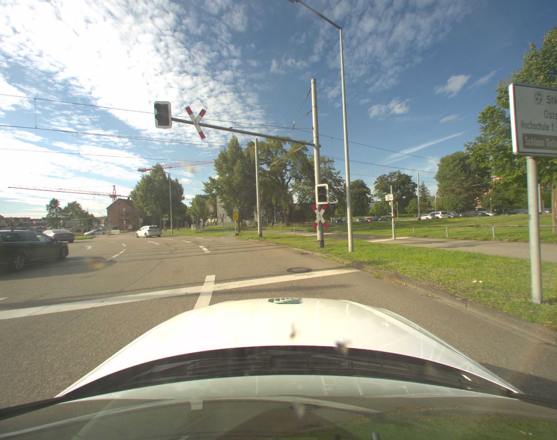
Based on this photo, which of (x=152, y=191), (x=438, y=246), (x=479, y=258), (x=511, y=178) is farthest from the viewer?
(x=152, y=191)

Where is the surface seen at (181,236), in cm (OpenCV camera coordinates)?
(-1429, 243, 2953)

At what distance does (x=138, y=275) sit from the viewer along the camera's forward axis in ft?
20.7

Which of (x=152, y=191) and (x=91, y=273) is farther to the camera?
(x=152, y=191)

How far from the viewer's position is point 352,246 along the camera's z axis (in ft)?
33.4

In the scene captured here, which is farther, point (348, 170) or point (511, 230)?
point (511, 230)

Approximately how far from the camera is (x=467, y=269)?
17.5 feet

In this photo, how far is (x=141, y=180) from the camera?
35574mm

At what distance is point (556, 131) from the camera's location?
11.5 feet

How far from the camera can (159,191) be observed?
33916 millimetres

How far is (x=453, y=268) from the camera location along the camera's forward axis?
18.0 feet

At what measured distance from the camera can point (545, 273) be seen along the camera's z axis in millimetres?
4750

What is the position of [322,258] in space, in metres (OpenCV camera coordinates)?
(1.58, 1.55, 8.18)

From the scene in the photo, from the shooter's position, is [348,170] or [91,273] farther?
[348,170]

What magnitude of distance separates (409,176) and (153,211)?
7517cm

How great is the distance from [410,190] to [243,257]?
259 ft

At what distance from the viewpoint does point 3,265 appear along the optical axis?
6.78 meters

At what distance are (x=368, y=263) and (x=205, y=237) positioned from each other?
19782mm

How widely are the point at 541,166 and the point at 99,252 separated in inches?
946

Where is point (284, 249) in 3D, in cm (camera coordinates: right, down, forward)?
(12, 160, 1095)

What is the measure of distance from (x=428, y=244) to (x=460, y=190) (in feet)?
266

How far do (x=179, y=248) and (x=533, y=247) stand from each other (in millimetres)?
16794

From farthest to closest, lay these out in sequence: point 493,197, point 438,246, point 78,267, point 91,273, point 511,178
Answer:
1. point 493,197
2. point 511,178
3. point 438,246
4. point 78,267
5. point 91,273
